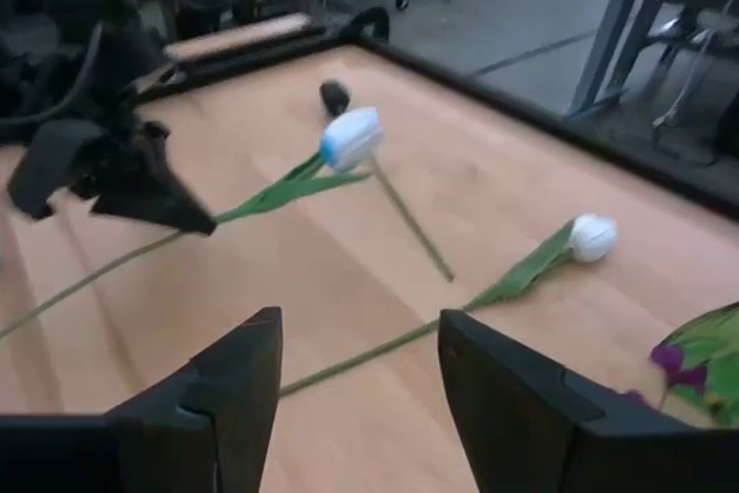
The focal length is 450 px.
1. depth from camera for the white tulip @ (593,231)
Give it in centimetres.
35.3
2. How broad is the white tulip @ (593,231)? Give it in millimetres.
36
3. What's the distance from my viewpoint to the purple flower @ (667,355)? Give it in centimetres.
28.9
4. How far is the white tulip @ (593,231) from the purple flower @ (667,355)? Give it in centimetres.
10.6
